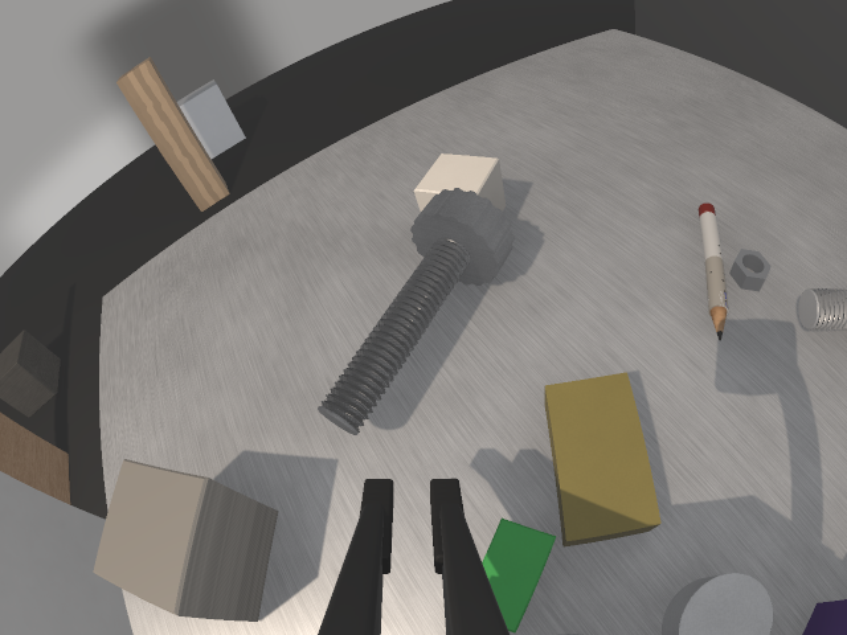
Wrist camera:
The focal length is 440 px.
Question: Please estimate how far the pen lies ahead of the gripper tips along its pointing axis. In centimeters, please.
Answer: 7.3 centimetres

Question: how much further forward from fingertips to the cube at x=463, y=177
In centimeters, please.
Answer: 12.9 centimetres

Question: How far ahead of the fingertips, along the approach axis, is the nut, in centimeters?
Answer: 7.4 centimetres

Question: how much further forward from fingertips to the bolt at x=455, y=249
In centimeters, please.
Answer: 9.5 centimetres

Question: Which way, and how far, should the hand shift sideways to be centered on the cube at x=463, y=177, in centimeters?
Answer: 2.8 centimetres right

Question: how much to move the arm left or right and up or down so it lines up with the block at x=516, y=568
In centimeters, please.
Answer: 3.4 centimetres right, 2.9 centimetres down

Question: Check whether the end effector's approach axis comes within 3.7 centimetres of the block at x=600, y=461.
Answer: no

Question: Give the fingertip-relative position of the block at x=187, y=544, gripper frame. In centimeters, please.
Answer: 7.7 centimetres left, 2.3 centimetres down, 1.1 centimetres back

